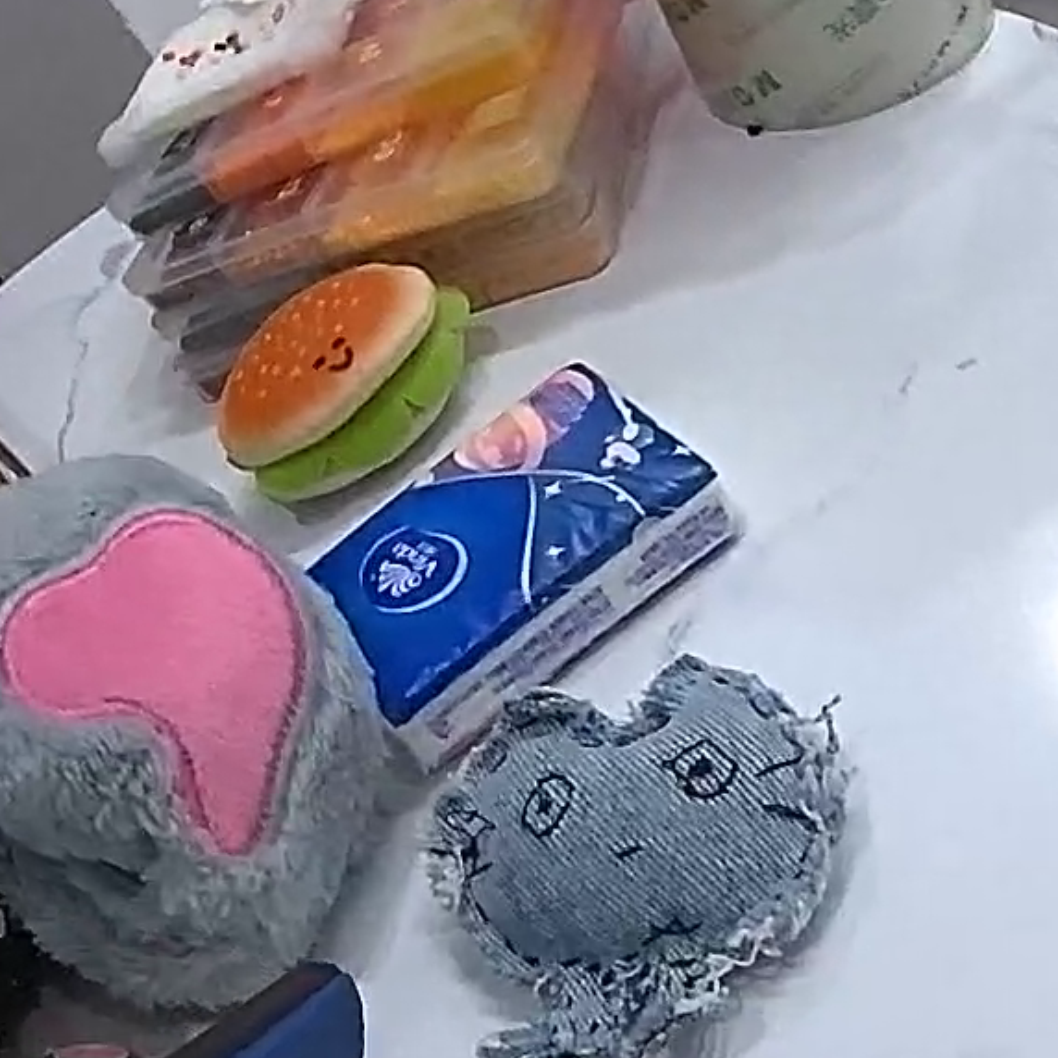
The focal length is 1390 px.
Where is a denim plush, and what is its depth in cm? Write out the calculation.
Location: (637, 848)
Edge pixels: (447, 911), (848, 815)
Size in the image = √((848 - 447)² + (911 - 815)²) = 412 px
Actual size ≈ 6.4 cm
Distance from the camera = focal length · actual size / size in the image = 1390 · 6.4 / 412 = 21.6 cm
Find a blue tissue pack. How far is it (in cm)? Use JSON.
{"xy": [528, 561], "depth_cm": 24.0}
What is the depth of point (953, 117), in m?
0.316
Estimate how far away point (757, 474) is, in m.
0.265
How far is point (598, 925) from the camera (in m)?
0.199
